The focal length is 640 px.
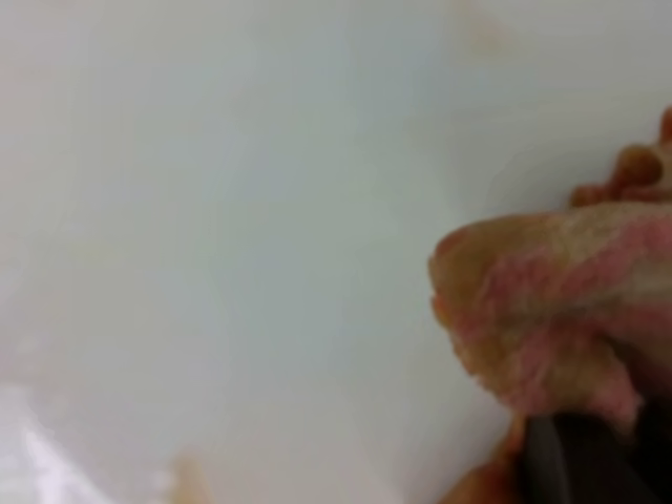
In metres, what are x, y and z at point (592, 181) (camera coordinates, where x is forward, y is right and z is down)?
(0.116, 0.048, -0.016)

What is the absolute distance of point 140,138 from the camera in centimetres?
12.8

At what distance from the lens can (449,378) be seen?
125mm

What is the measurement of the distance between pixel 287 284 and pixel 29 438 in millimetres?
67

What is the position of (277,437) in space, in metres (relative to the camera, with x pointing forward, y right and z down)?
(0.132, -0.010, 0.034)

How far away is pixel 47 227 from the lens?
0.133m

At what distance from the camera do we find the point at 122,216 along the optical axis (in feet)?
0.427

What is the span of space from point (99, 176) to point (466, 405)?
0.283ft

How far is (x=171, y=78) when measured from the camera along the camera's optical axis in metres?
0.125

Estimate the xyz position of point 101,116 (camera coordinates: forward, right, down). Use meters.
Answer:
(0.129, -0.045, -0.031)

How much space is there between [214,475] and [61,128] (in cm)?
7.8

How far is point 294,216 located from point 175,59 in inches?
1.51

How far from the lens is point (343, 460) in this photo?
0.131 meters

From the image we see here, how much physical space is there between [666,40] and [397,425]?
0.087m

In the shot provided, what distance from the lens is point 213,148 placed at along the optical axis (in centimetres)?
12.6

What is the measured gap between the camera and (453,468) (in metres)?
0.127

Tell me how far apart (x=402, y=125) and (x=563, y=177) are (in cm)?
3.1

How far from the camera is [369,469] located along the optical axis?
0.426ft
